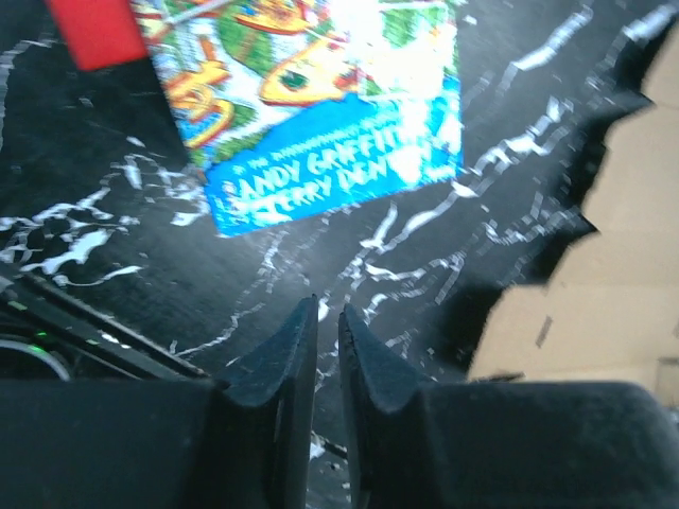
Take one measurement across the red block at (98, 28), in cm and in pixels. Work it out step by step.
Real size: about 2.8 cm
Endpoints: (64, 38), (134, 18)
Size in the image = sqrt((134 - 64)^2 + (38 - 18)^2) = 73 px
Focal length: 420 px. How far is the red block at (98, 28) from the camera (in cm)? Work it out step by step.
Distance = focal length * real size / size in the image = 420 * 2.8 / 73 = 16.1 cm
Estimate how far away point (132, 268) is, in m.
0.23
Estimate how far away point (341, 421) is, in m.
0.34
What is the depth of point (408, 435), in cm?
3.8
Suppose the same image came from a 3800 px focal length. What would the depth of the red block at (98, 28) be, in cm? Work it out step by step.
Distance = focal length * real size / size in the image = 3800 * 2.8 / 73 = 145.8 cm
